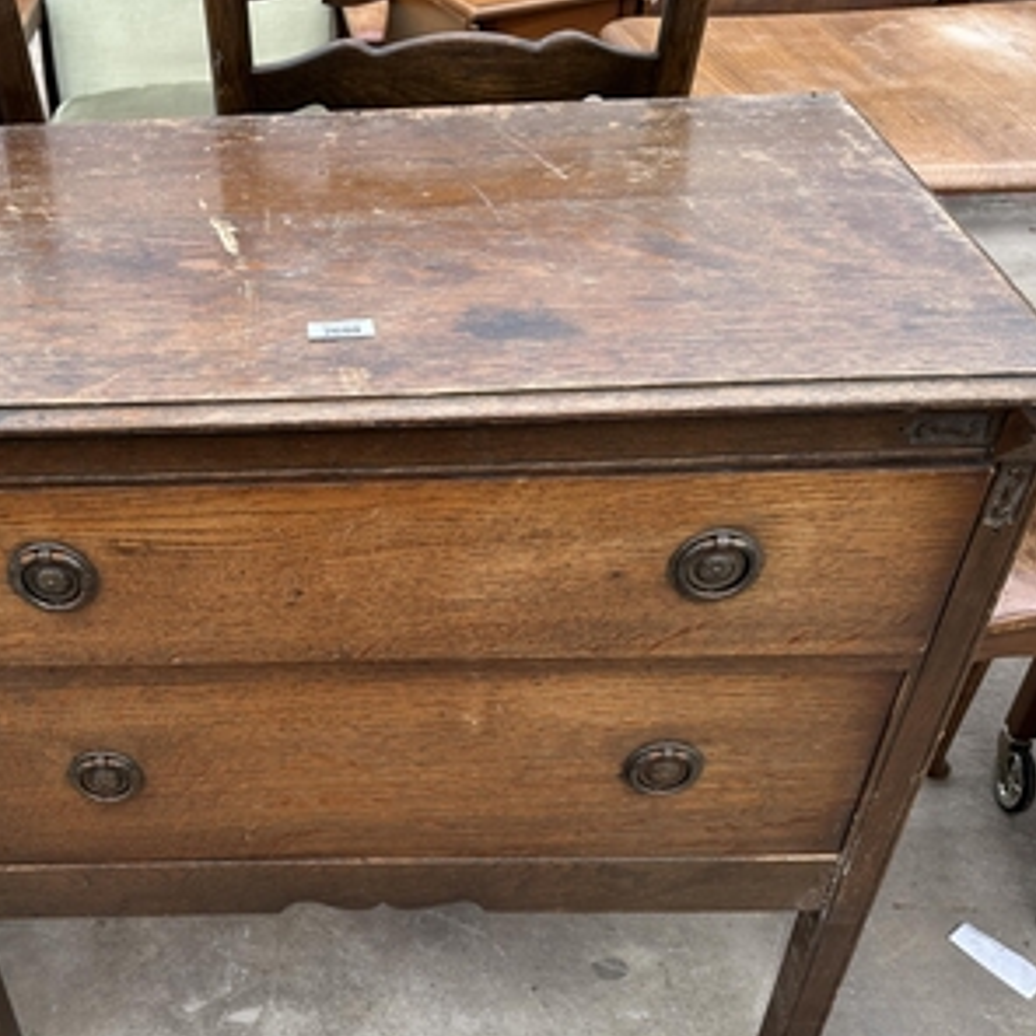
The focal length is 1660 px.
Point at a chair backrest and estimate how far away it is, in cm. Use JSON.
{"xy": [446, 50], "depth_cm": 131.9}
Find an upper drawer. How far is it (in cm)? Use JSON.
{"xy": [393, 565], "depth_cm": 97.8}
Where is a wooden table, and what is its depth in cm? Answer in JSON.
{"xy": [397, 519], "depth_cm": 95.8}
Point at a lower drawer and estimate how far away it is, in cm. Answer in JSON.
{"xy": [390, 761], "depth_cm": 108.9}
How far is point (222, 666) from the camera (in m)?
1.029
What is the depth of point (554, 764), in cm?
108.8
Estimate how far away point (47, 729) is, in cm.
107.2
